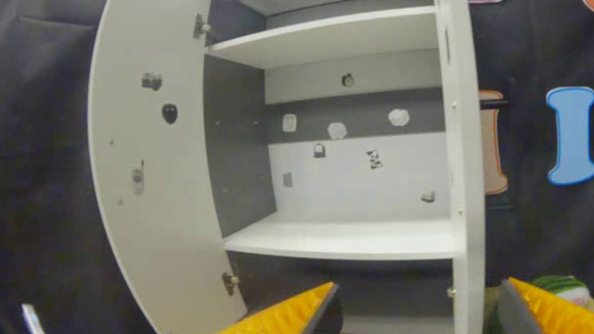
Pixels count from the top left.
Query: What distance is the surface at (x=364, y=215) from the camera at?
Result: 817 mm.
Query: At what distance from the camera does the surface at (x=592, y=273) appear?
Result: 645 mm.
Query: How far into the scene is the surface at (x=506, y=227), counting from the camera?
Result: 758 mm.
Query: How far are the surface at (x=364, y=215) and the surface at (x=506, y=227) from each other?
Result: 429 mm.
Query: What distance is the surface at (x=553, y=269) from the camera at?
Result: 709 mm.
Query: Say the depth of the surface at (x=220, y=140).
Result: 691 mm.
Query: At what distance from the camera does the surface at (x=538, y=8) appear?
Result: 583 mm.
